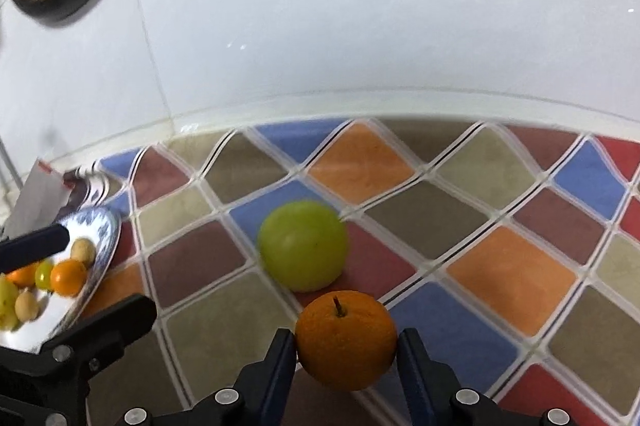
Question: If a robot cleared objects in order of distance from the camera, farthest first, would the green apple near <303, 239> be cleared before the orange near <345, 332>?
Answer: yes

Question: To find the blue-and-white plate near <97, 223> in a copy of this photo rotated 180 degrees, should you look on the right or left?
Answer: right

